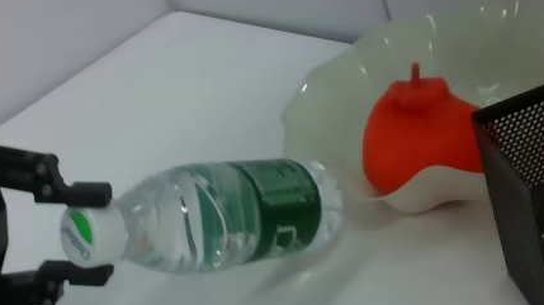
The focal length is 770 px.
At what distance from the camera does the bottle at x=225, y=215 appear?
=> 0.423m or so.
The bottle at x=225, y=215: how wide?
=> It's about 0.062m across.
